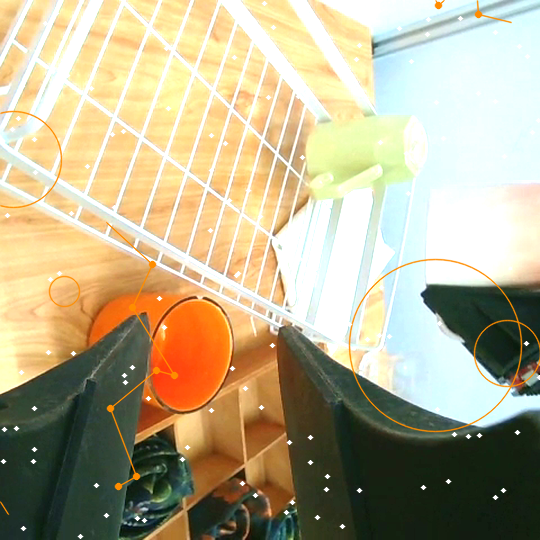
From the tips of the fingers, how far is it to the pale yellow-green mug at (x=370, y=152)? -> 37 centimetres
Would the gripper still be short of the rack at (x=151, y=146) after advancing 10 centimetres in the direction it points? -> yep
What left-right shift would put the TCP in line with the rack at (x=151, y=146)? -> left 6 centimetres
